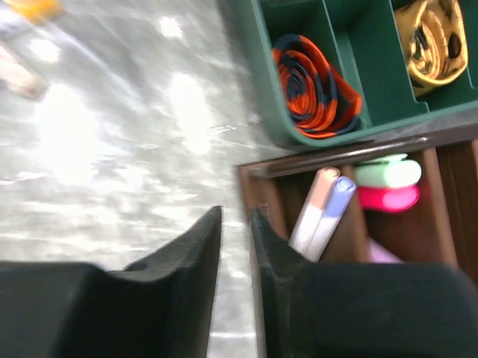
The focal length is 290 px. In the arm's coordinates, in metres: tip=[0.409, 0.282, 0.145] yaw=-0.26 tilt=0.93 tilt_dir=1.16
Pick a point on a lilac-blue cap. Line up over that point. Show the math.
Lilac-blue cap: at (344, 189)
Going straight down, the gripper lands at: (212, 202)
Gap right in the image ≈ 0.073 m
Gap up in the image ≈ 0.012 m
Image right, in the arm's axes = (cos(yaw), sin(yaw)) = (cos(-0.26), sin(-0.26)) = (0.966, -0.257)
Image up, in the arm's axes = (-sin(yaw), cos(yaw)) = (0.257, 0.966)
Move = gap right × image right + gap up × image up = 0.073 × (0.966, -0.257) + 0.012 × (0.257, 0.966) = (0.074, -0.007) m
Target = tip + move = (0.409, 0.282) + (0.074, -0.007) = (0.483, 0.275) m
Length of the move = √(0.074² + (-0.007)²) = 0.074 m
Already lined up (within 0.02 m)? 0.074 ≥ 0.02, so no
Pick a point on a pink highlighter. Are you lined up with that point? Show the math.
Pink highlighter: at (379, 199)
Going straight down, the gripper lands at: (212, 202)
Gap right in the image ≈ 0.095 m
Gap up in the image ≈ 0.006 m
Image right, in the arm's axes = (cos(yaw), sin(yaw)) = (cos(-0.26), sin(-0.26)) = (0.966, -0.257)
Image up, in the arm's axes = (-sin(yaw), cos(yaw)) = (0.257, 0.966)
Move = gap right × image right + gap up × image up = 0.095 × (0.966, -0.257) + 0.006 × (0.257, 0.966) = (0.093, -0.019) m
Target = tip + move = (0.409, 0.282) + (0.093, -0.019) = (0.502, 0.263) m
Length of the move = √(0.093² + (-0.019)²) = 0.095 m
Lined up (within 0.02 m)? 0.095 ≥ 0.02, so no
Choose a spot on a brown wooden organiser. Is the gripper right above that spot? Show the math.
Brown wooden organiser: at (437, 231)
Going straight down, the gripper lands at: (212, 202)
Gap right in the image ≈ 0.125 m
Gap up in the image ≈ -0.013 m
Image right, in the arm's axes = (cos(yaw), sin(yaw)) = (cos(-0.26), sin(-0.26)) = (0.966, -0.257)
Image up, in the arm's axes = (-sin(yaw), cos(yaw)) = (0.257, 0.966)
Move = gap right × image right + gap up × image up = 0.125 × (0.966, -0.257) + (-0.013) × (0.257, 0.966) = (0.117, -0.045) m
Target = tip + move = (0.409, 0.282) + (0.117, -0.045) = (0.526, 0.237) m
Length of the move = √(0.117² + (-0.045)²) = 0.125 m
Lined up (within 0.02 m)? 0.125 ≥ 0.02, so no
